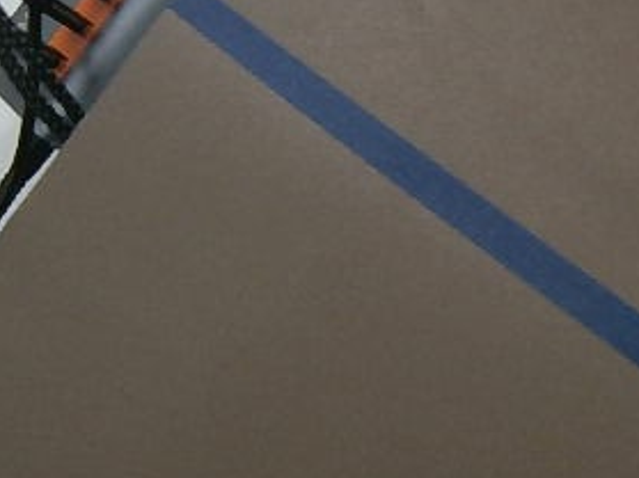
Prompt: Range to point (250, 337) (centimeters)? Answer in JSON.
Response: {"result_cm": 26.1}

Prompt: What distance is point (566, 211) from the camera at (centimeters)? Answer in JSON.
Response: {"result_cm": 24.1}

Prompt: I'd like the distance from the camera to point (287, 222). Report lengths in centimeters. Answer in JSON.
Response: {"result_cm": 26.3}

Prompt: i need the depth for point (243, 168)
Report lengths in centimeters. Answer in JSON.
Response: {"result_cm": 27.0}

